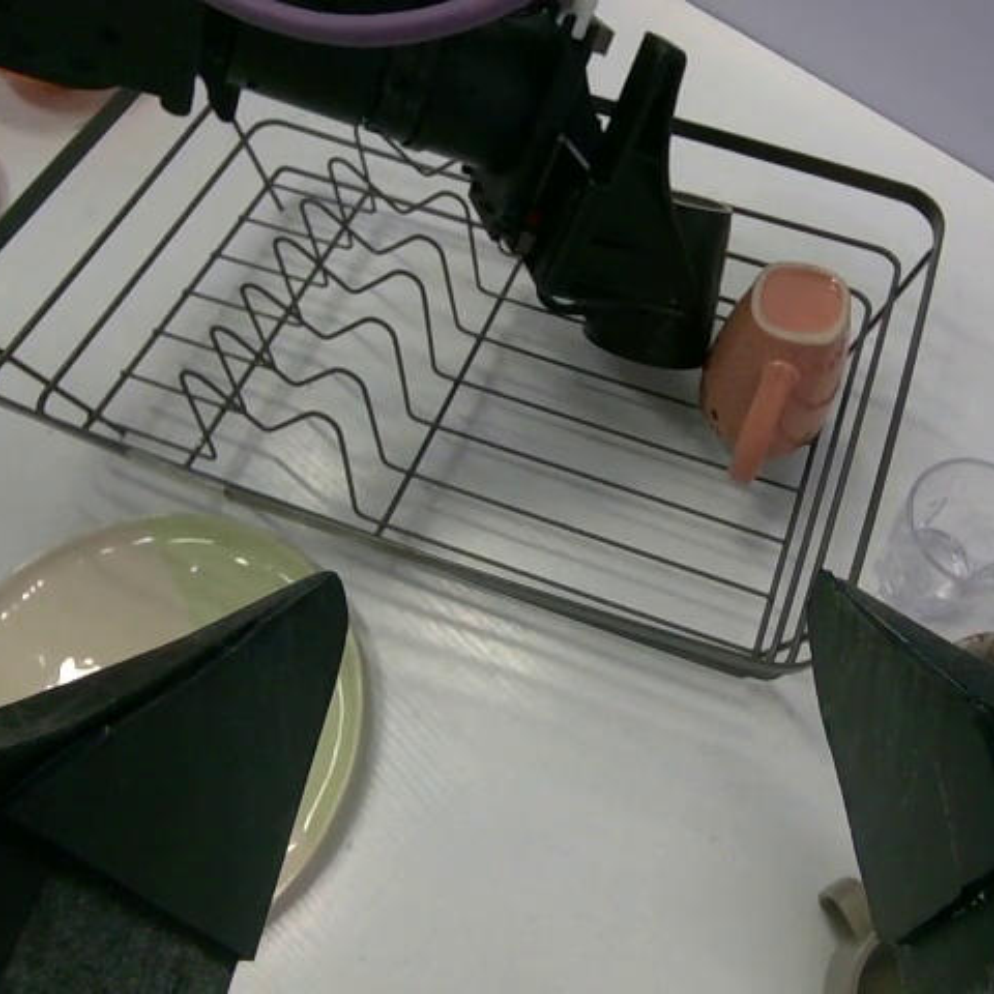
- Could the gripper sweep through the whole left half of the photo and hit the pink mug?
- No.
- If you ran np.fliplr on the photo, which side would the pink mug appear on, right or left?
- Left.
